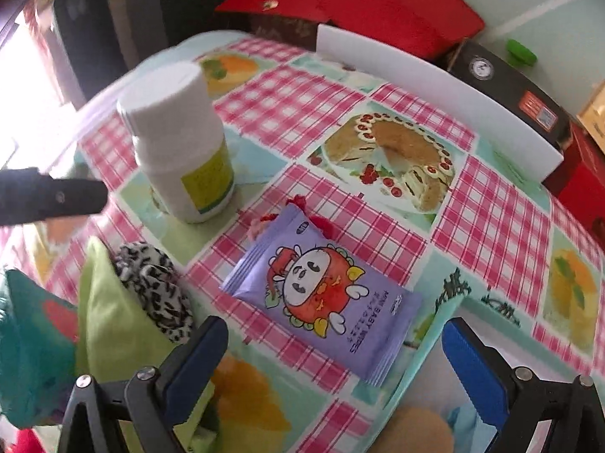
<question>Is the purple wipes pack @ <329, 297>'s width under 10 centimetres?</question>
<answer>Yes.</answer>
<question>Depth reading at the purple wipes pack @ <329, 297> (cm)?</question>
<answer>13.6</answer>
